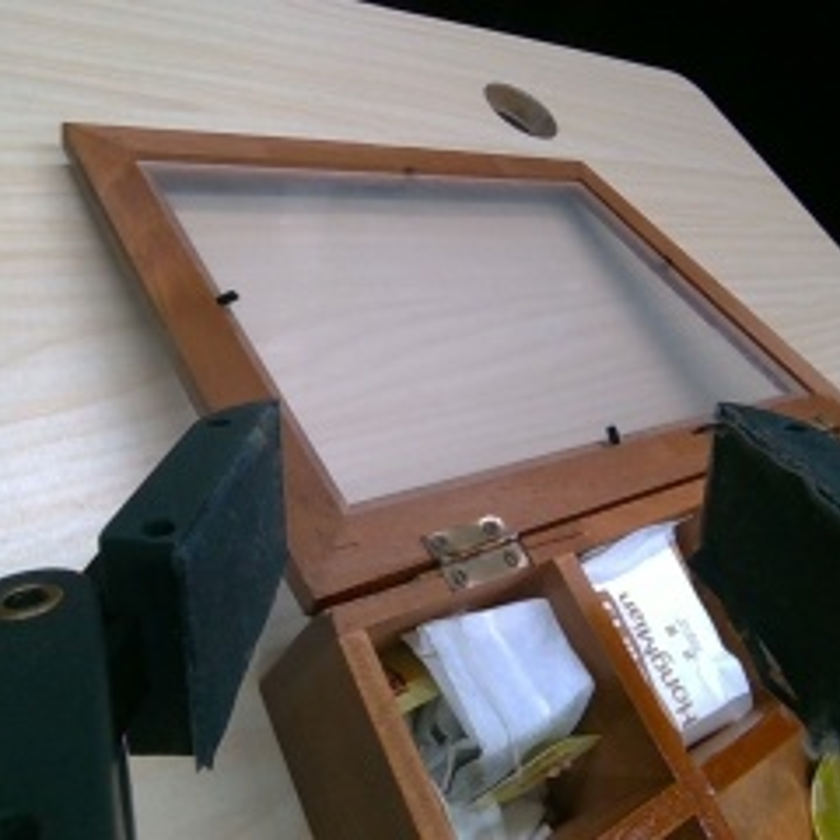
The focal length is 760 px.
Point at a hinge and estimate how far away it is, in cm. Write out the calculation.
Position in the image: (477, 551)
Edges: (467, 522), (486, 578)
Size in the image = sqrt((486 - 467)^2 + (578 - 522)^2) = 59 px
Actual size: about 1.5 cm
Depth = focal length * actual size / size in the image = 760 * 1.5 / 59 = 19.3 cm
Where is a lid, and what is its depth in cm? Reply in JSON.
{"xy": [498, 351], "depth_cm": 30.8}
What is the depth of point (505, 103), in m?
0.443
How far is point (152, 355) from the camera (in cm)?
23.2
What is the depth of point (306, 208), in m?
0.304
